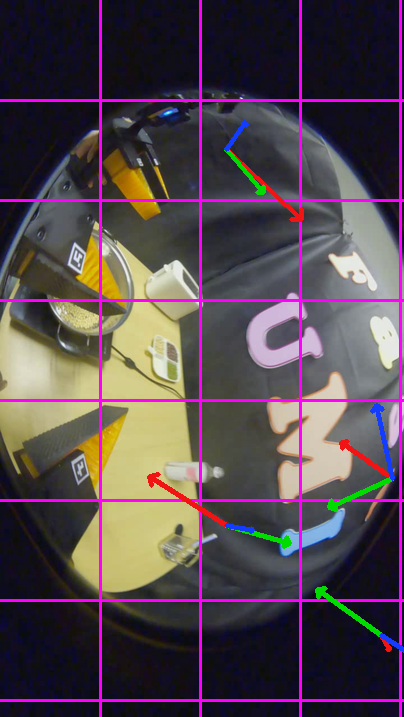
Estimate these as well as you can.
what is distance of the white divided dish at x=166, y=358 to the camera 0.615 m
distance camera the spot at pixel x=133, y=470 0.364 m
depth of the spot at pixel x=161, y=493 0.414 m
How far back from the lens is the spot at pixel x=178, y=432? 0.593 m
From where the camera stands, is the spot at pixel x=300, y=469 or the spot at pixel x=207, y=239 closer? the spot at pixel x=300, y=469
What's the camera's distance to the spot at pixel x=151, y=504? 0.363 m
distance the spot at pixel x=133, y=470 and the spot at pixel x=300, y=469 0.564 m
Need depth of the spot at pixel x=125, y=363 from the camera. 0.453 m
